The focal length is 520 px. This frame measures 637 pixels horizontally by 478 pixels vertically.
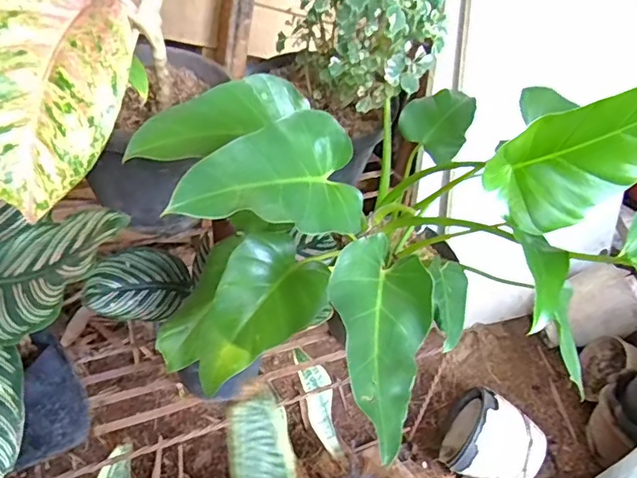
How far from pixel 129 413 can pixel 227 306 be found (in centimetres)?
69.9

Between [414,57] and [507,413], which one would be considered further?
[507,413]

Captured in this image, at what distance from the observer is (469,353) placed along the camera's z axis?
4.325ft

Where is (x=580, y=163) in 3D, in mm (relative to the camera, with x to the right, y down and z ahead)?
(236, -64, 496)

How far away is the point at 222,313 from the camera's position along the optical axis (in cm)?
52.5

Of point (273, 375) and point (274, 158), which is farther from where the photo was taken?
point (273, 375)

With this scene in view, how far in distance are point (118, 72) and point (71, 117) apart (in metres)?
0.054

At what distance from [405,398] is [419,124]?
1.307ft

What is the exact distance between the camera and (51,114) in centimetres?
44.2

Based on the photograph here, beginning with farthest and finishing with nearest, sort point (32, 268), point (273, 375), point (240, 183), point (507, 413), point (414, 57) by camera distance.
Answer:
point (507, 413) > point (273, 375) > point (414, 57) > point (32, 268) > point (240, 183)

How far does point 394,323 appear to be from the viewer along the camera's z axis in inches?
18.77

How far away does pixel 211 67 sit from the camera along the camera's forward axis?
2.586ft

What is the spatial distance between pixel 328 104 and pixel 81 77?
432mm

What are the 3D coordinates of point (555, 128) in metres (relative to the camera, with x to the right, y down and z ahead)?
(0.203, -0.091, 0.475)

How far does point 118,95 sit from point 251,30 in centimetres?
79.4

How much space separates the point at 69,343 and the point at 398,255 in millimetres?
832

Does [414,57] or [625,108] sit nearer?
[625,108]

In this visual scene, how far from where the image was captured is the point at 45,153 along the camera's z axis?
17.30 inches

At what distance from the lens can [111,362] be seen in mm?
1203

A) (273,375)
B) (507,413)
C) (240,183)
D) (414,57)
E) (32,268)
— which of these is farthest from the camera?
(507,413)

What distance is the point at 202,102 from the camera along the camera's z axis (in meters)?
0.531

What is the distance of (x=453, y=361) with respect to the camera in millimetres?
1271

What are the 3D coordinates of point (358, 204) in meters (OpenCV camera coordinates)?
(0.036, -0.029, 0.503)
